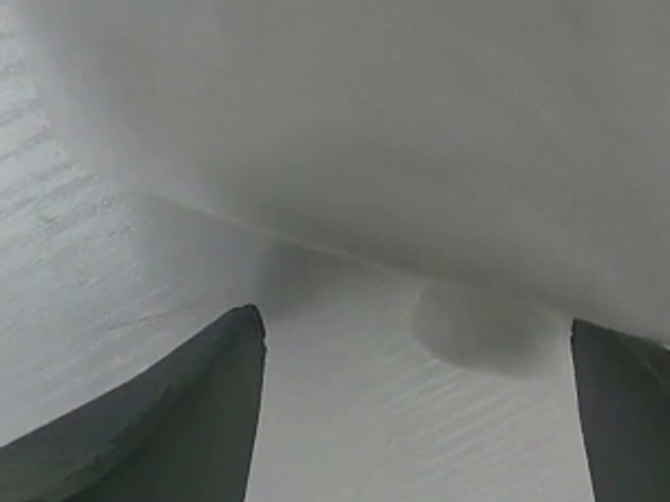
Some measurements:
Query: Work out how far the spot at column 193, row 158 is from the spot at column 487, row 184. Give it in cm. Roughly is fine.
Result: 5
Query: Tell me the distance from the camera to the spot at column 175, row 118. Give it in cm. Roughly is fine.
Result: 13
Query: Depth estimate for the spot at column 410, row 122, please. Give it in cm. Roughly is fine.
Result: 13
